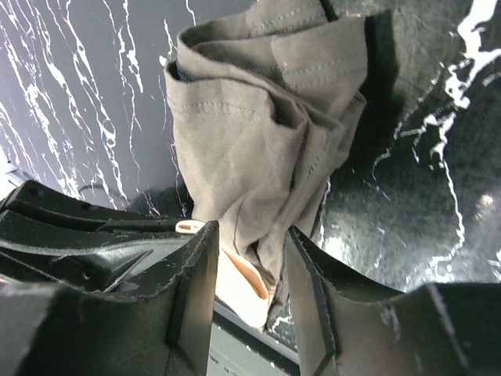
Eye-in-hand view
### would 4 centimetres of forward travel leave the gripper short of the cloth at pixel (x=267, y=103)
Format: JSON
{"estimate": false}

